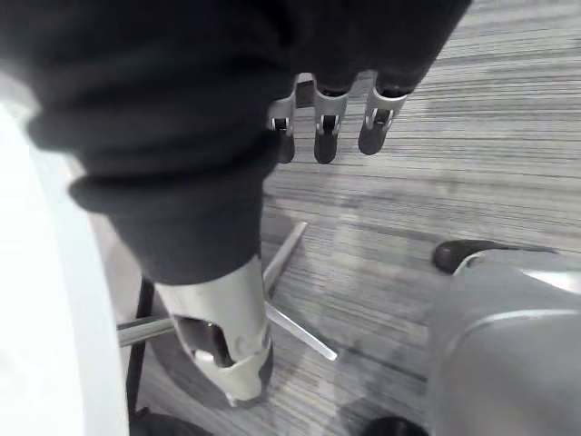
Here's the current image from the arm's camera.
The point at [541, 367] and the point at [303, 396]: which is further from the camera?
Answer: The point at [303, 396]
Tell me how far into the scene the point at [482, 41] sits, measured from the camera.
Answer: 54.2 cm
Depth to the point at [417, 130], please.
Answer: 58.3 cm
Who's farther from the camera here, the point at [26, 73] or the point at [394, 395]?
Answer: The point at [394, 395]
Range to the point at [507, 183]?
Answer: 49.9 cm
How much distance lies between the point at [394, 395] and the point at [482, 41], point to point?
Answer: 73.1 cm
